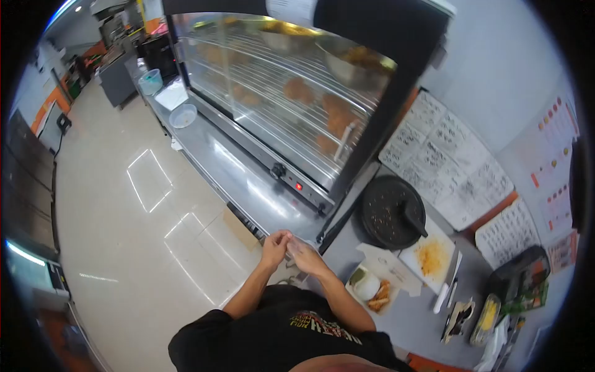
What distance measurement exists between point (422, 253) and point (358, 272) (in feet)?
1.03

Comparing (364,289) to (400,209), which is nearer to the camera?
(364,289)

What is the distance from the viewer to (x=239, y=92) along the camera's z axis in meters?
0.64

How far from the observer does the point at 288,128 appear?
0.61m

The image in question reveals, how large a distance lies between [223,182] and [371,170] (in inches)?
31.24

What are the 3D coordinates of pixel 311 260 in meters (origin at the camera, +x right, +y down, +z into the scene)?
(0.039, 0.177, 0.427)

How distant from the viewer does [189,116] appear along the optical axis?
0.83 meters

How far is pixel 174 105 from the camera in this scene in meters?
0.89

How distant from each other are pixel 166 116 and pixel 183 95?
7.20 inches

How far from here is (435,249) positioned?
623mm

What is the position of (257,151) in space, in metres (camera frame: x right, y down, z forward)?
(-0.138, -0.126, 0.683)

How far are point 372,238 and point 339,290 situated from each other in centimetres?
27.7

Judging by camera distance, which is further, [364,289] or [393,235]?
[393,235]

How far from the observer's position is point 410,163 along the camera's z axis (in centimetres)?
70.6

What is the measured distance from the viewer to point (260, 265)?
1.475 feet

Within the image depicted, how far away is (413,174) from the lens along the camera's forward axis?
0.72 metres

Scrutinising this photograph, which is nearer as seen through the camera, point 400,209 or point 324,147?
point 324,147

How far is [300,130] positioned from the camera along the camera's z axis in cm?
59.9

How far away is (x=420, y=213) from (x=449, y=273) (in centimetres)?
34.1

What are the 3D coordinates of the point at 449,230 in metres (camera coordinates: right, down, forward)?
(0.746, 0.220, 0.683)

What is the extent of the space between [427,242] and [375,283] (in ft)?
1.08
